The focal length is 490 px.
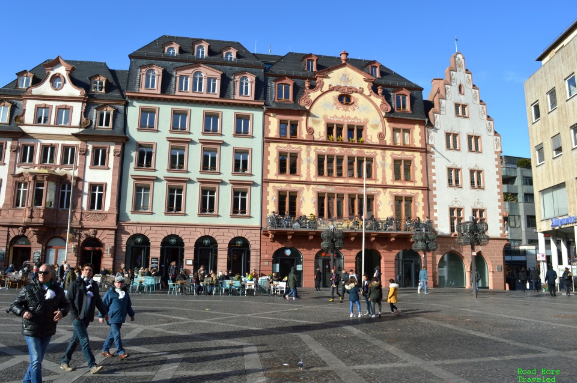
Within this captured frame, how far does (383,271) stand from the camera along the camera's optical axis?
38062 millimetres

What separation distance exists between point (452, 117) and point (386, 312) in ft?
87.9

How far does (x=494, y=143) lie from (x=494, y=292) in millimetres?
14566

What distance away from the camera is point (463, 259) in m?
39.7

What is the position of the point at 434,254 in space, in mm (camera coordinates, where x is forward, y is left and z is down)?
(39000, -11657, 5050)

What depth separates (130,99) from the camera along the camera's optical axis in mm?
37438

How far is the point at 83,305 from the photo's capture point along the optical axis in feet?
30.0

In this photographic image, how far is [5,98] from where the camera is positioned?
36156mm

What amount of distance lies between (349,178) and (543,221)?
49.1ft

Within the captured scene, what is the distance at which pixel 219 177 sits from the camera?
3722cm

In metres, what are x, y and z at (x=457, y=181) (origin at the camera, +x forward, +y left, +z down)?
(41.16, -14.17, -0.83)

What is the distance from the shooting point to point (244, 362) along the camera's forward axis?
9.77 metres

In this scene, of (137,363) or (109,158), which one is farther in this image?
(109,158)

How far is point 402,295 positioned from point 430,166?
1449cm

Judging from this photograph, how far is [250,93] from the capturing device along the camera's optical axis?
39.0 m

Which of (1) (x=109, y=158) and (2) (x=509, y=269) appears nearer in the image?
(1) (x=109, y=158)

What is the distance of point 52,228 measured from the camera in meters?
34.2

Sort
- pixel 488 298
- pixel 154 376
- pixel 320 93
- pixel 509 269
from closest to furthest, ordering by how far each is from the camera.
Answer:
pixel 154 376 → pixel 488 298 → pixel 320 93 → pixel 509 269

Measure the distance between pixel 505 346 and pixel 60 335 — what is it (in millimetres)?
11229

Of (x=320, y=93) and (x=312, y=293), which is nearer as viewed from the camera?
(x=312, y=293)

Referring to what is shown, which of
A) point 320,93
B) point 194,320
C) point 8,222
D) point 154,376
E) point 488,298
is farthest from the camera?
point 320,93

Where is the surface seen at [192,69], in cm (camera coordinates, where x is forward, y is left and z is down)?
(3862, 756, -965)

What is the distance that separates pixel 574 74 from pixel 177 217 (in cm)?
2932
